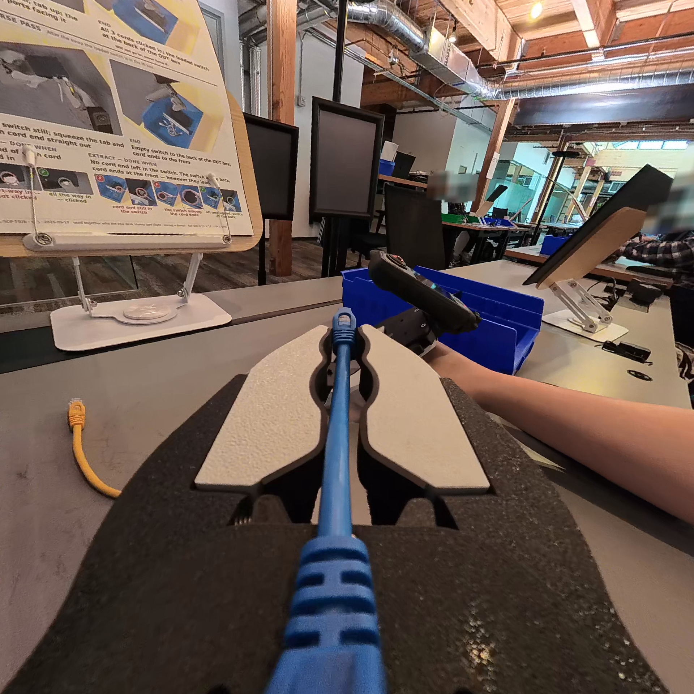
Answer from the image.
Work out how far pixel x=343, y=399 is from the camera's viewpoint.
Maybe 9.0 cm.
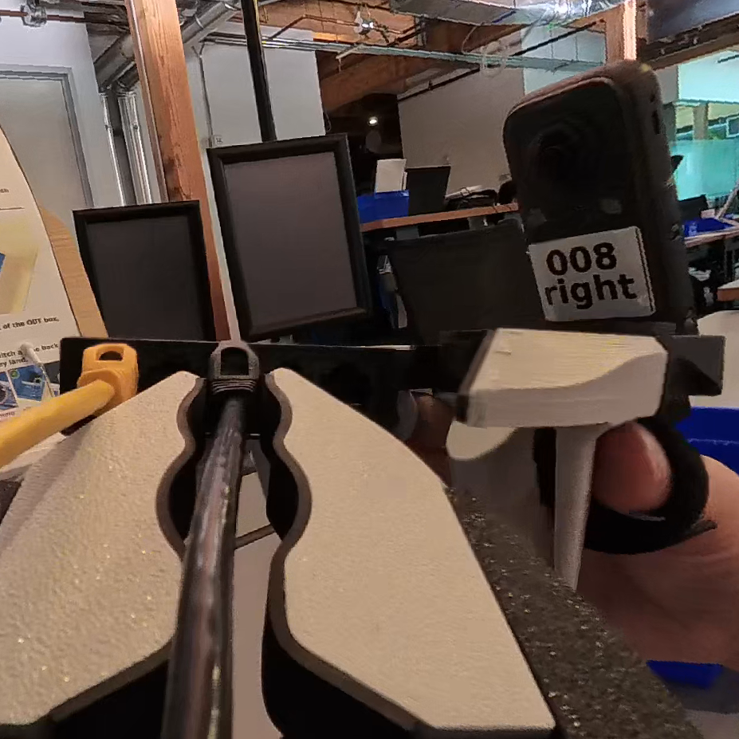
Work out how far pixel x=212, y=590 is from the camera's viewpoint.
Maybe 7.4 cm.
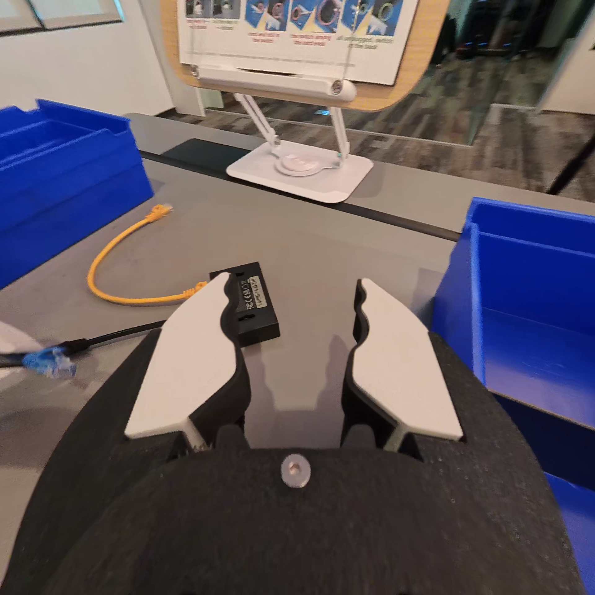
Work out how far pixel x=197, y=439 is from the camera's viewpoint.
Maybe 6.3 cm.
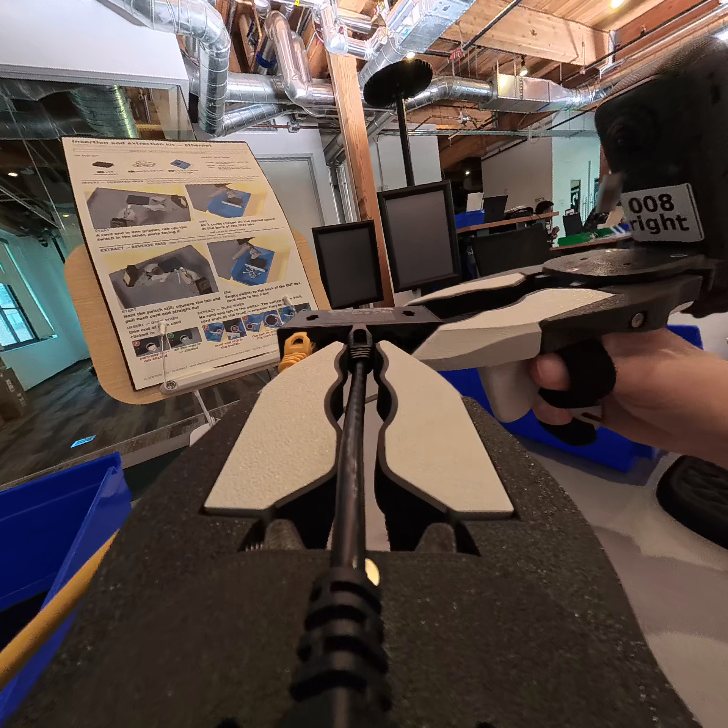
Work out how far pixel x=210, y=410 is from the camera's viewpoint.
Maybe 268.8 cm.
